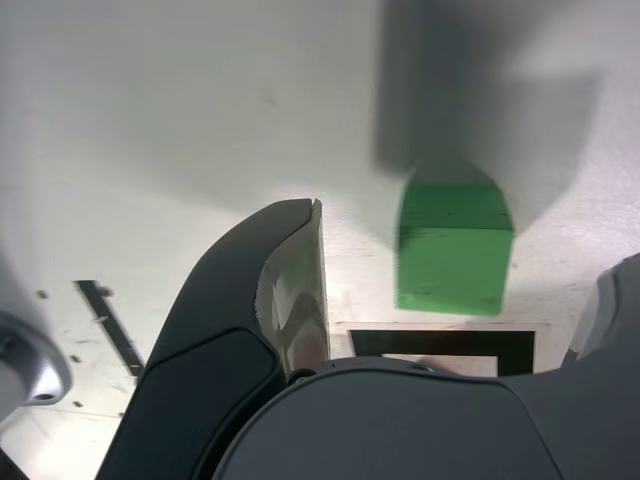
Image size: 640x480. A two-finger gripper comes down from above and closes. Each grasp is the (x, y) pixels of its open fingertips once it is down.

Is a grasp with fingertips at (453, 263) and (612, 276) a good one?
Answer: No

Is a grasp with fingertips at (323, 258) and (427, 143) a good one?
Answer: No

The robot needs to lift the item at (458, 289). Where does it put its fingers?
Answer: [[376, 230], [526, 239]]

